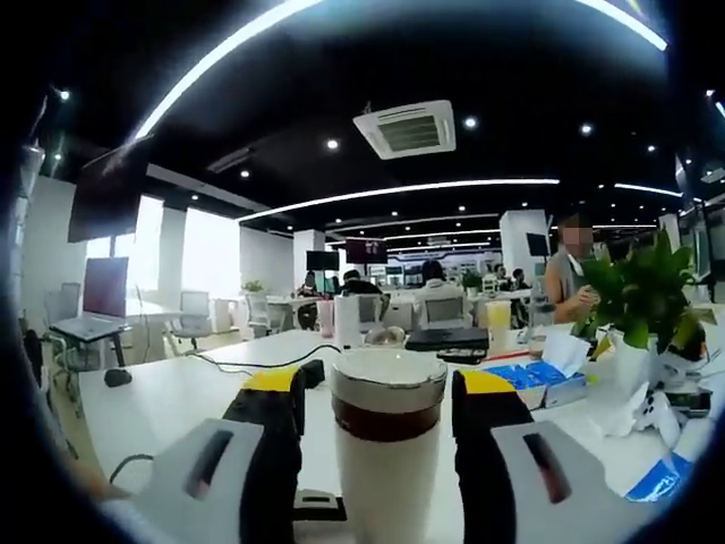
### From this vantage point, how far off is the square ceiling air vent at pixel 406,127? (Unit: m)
About 2.262 m.

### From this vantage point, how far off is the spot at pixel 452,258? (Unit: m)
About 5.572 m.

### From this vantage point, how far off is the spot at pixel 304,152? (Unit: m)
About 3.215 m.

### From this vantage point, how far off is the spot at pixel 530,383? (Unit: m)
About 0.340 m.

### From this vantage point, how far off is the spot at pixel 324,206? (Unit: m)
About 5.360 m.

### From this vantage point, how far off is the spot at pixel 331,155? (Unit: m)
About 3.381 m.

